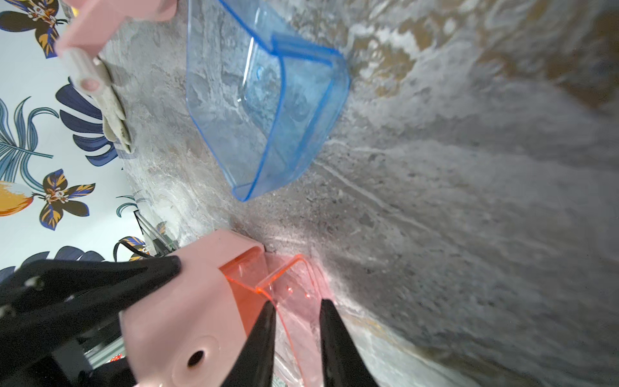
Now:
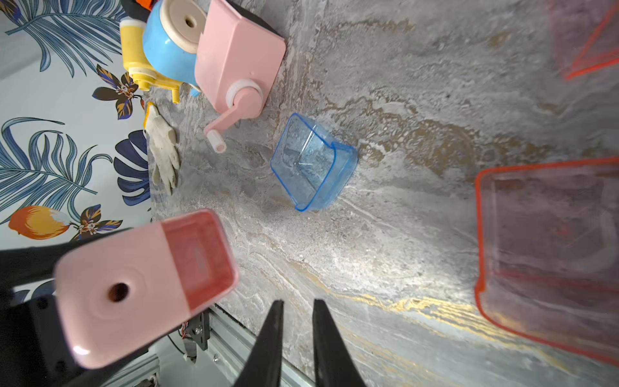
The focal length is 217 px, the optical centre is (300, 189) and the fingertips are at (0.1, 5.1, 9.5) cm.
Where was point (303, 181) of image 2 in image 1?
[257, 132]
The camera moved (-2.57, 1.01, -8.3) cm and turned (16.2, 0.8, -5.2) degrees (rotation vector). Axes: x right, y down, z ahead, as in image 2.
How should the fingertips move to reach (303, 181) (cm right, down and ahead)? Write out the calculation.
In image 1: (257, 132)
Lens distortion: small
Without the rotation = (257, 132) rotated by (-16.2, -0.8, 5.2) degrees = (258, 191)
Parallax in x = 258 - 303 = -45 px
Pixels from centre = 258 - 300 = -42 px
Depth = (focal length * move right - pixels from centre * move ahead) / parallax = (217 * (-2.57) - (-42) * (-8.3)) / (-45) = (-557.69 - 348.6) / (-45) = -906.29 / (-45) = 20.1 cm
Right of the camera = (x - centre x) * depth / focal length = (303 - 300) * 20.1 / 217 = 0.3 cm
Down from the camera = (y - centre y) * depth / focal length = (181 - 189) * 20.1 / 217 = -0.7 cm
From the fingertips = (right, down, depth) - fingertips = (0.3, -0.7, 20.1) - (0.1, 5.1, 9.5) = (0.2, -5.8, 10.6) cm
Between the fingers? no
